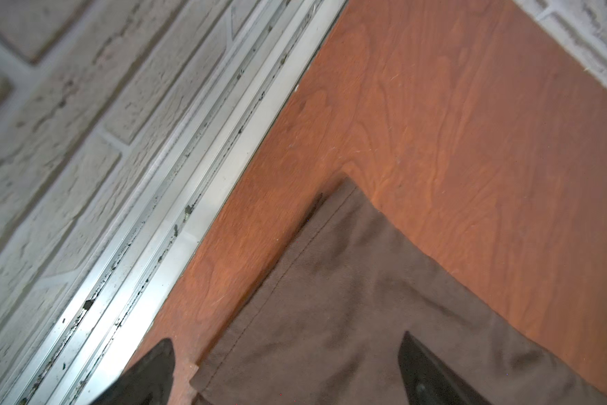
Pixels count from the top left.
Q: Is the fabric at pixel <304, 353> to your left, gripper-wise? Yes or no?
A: no
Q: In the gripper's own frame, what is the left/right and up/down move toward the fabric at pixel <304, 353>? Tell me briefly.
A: It's 1.7 centimetres right and 11.9 centimetres down.
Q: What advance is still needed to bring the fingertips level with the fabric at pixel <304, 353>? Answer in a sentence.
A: Ignoring sideways offset, the fabric at pixel <304, 353> is ahead of the fingertips along the gripper's axis by 7.7 centimetres.
